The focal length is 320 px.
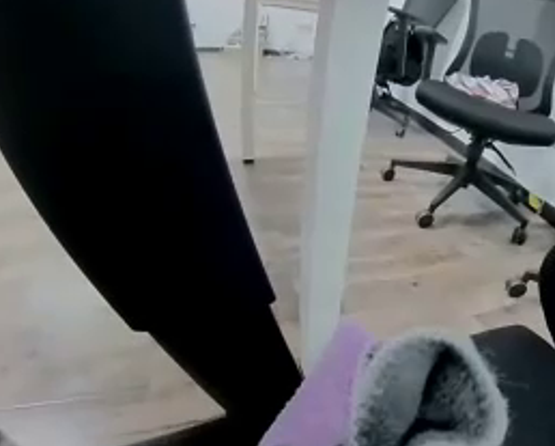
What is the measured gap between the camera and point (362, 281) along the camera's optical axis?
849 mm

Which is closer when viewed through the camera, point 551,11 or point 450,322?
point 450,322

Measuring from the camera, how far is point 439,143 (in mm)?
1808

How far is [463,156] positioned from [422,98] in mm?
887

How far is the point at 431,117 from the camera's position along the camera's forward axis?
1.921m

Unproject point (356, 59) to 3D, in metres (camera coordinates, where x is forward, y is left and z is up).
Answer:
(0.291, -0.064, 0.154)

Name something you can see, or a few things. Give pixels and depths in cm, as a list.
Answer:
- white leg (317,141): 33.9 cm

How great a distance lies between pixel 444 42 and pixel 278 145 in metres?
0.868

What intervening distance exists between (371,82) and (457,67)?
4.011ft

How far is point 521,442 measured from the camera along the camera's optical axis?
0.309ft

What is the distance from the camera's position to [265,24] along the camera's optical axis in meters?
4.052

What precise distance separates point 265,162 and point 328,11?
3.908 ft

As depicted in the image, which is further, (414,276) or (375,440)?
(414,276)

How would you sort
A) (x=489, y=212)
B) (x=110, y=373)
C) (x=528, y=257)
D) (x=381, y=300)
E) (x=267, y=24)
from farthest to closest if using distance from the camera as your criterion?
1. (x=267, y=24)
2. (x=489, y=212)
3. (x=528, y=257)
4. (x=381, y=300)
5. (x=110, y=373)

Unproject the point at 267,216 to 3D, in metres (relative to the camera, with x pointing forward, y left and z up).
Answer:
(1.110, 0.032, 0.021)

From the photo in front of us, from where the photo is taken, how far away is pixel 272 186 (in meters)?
1.280

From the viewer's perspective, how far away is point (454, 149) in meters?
1.717

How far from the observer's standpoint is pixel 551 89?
0.966 m
